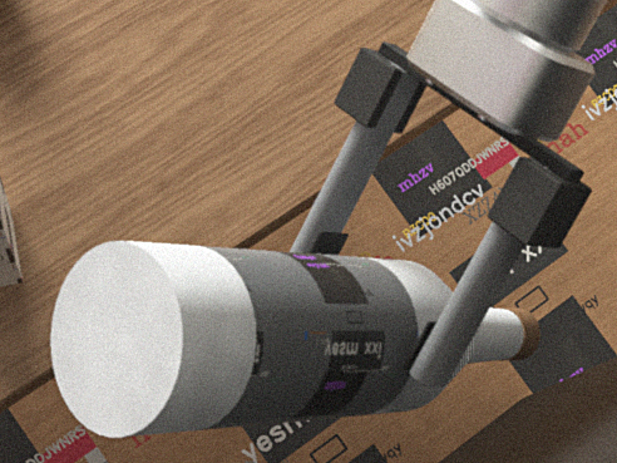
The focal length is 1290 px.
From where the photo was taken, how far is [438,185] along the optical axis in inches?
65.79

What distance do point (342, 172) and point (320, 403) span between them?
0.12 metres

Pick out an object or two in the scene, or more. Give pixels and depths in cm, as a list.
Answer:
- bottle [250, 336]: 51.1 cm

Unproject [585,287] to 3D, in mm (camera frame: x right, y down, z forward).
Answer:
(360, 74, 1663)

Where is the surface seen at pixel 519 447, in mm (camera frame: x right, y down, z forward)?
(188, 193, 1144)

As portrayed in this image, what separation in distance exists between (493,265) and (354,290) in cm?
6.3

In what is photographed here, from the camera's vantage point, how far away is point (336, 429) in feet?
5.16

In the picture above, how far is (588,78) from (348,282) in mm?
140

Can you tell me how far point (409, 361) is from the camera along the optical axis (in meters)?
0.59

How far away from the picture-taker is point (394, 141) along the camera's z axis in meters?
0.84

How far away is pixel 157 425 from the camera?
1.634 feet

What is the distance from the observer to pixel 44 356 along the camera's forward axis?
2.554 feet

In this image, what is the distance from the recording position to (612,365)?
48.93 inches

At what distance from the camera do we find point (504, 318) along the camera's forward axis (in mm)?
704
